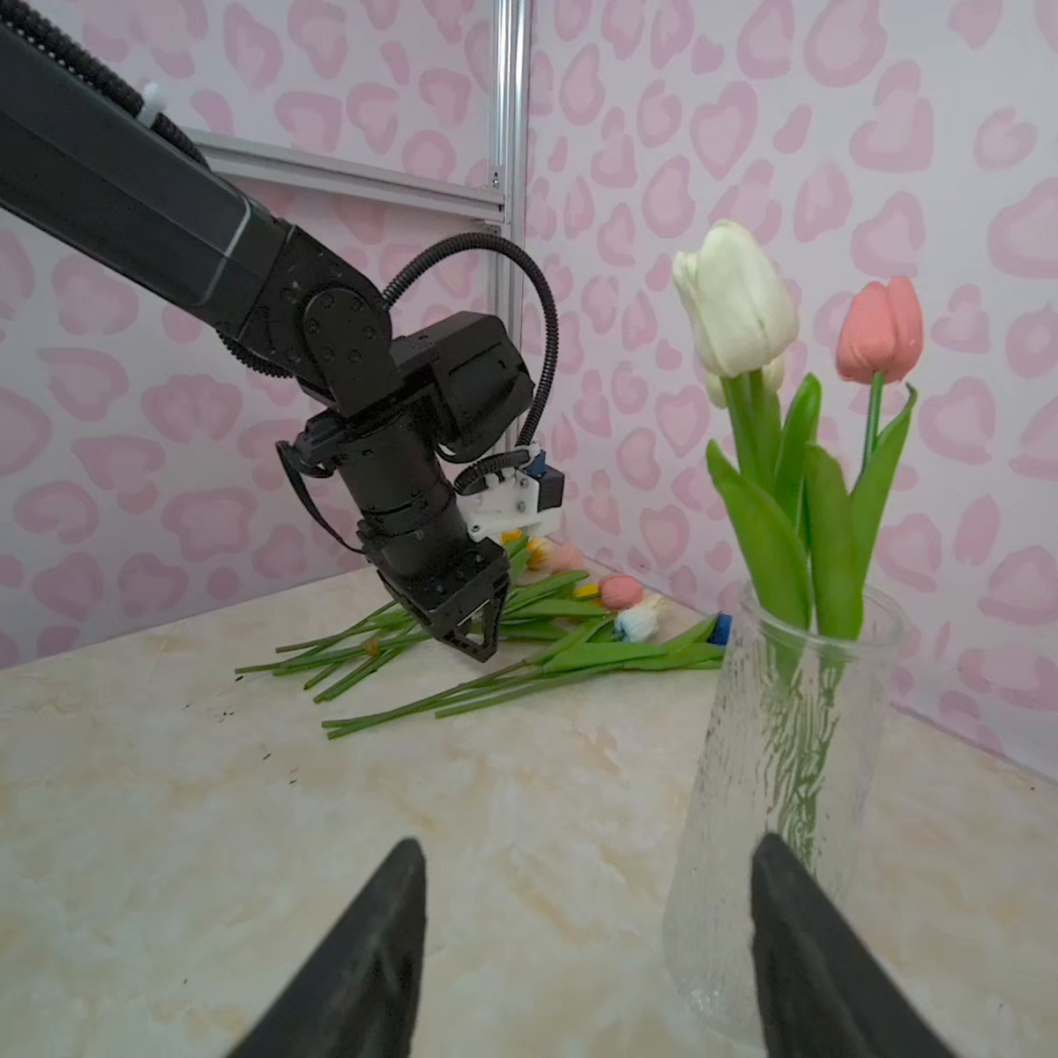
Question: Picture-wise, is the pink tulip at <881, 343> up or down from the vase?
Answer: up

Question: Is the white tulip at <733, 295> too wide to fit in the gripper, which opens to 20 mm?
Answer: yes

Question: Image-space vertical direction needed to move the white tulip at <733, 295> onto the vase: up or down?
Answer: down

